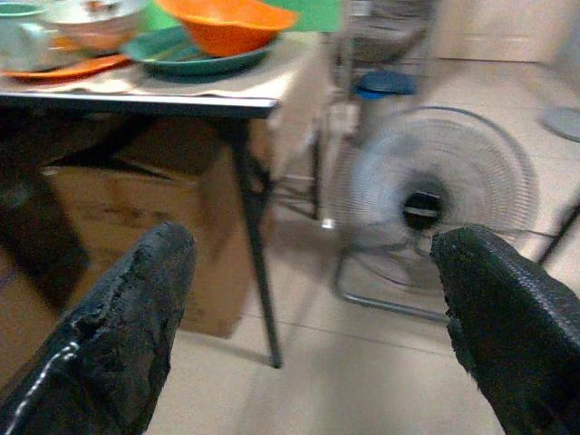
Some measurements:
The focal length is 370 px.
How far does the spot at (510, 200) lie from the point of view of this shot? Roughly is fine. Don't use digits.
Answer:
seven hundred ninety-seven millimetres
How far into the scene is the spot at (65, 101), counting from the camera? Roughly is fine. Don't use digits.
Answer:
four hundred seventy-seven millimetres
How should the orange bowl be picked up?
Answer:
Grip it gently by its rim and lift it straight up so that the dish underneath isn't disturbed.
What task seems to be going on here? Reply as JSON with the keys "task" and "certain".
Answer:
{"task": "possibly moving through the room or approaching the table; nothing is being held", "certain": false}
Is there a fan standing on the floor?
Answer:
Yes, there is.
Find the real distance, not the image one, between the spot at (65, 101) and the pale green cup near (19, 33). Roughly is fine. Don't use digits.
Answer:
one hundred forty-eight millimetres
Am I right that the pale green cup near (19, 33) is closer to the camera than the spot at (498, 207), or not? (Y/N)
Answer:
Y
